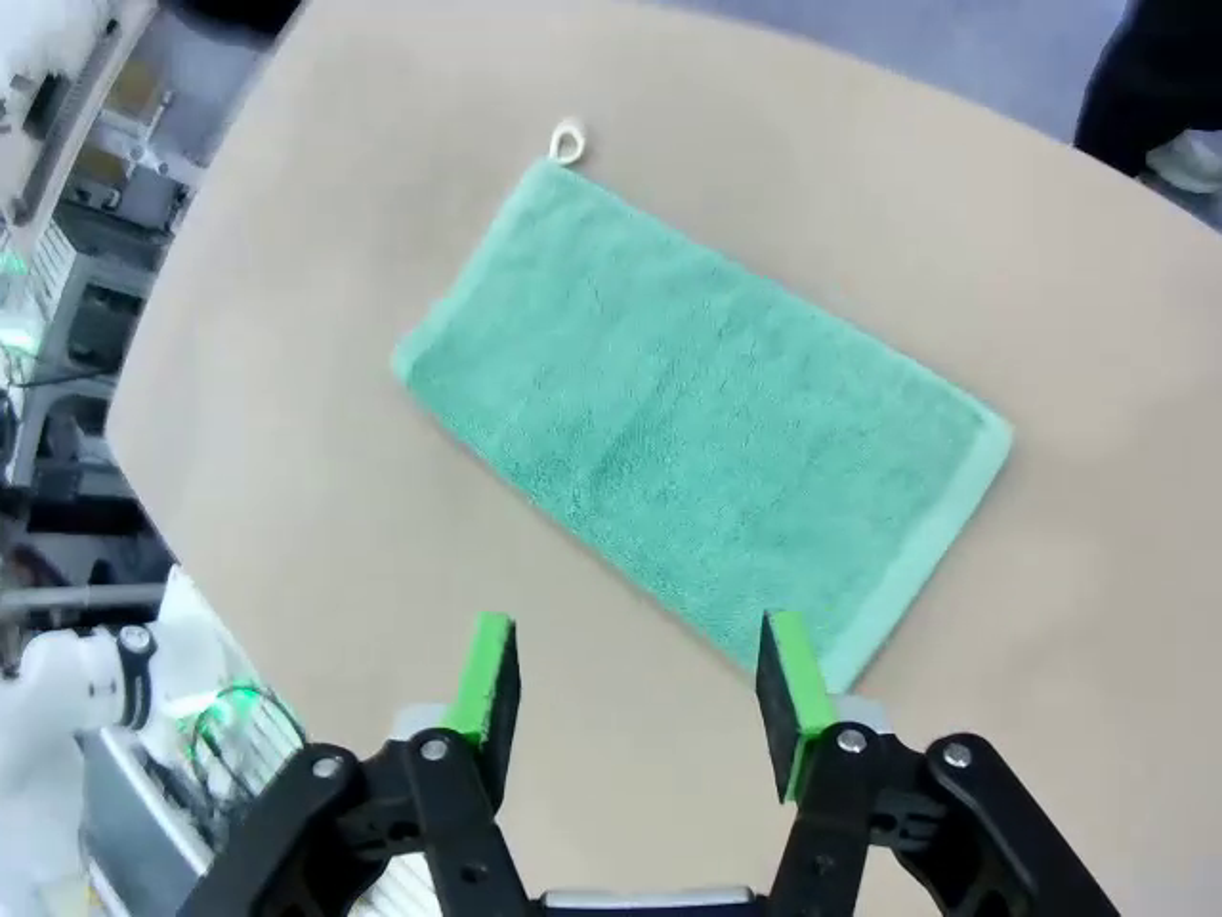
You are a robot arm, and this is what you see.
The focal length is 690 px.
Input: Tell me if the mint-green towel would slide into a 9 centimeters opening without touching the sides. Return JSON.
Output: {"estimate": false}
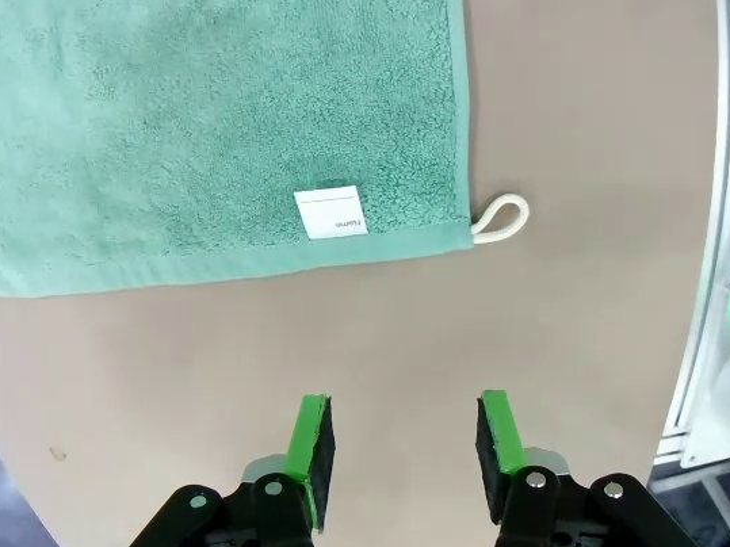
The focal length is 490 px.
Input: Tell me if the small white label at (x=332, y=211) would slide into a 1.5 centimeters opening without touching the sides. Return JSON.
Output: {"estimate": false}
